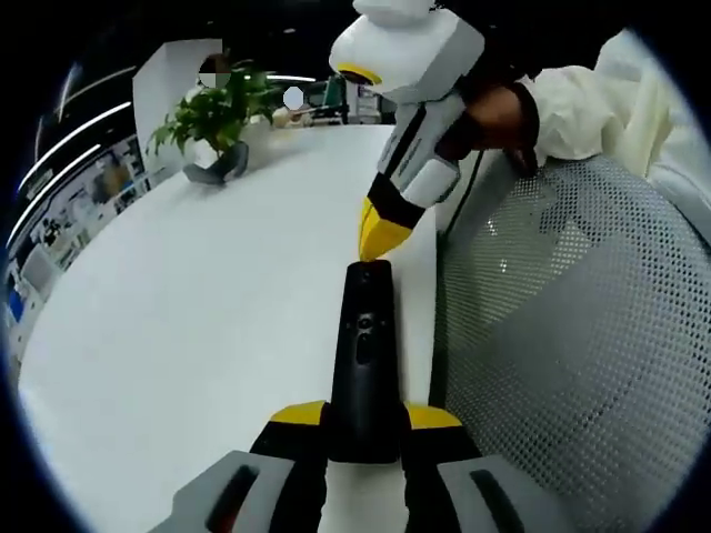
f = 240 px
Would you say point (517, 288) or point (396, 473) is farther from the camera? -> Point (517, 288).
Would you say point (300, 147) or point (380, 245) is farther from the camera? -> Point (300, 147).
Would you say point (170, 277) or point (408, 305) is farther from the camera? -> Point (170, 277).
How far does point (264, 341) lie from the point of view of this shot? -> ~6.1 in.
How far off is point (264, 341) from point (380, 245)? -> ~4.2 in.
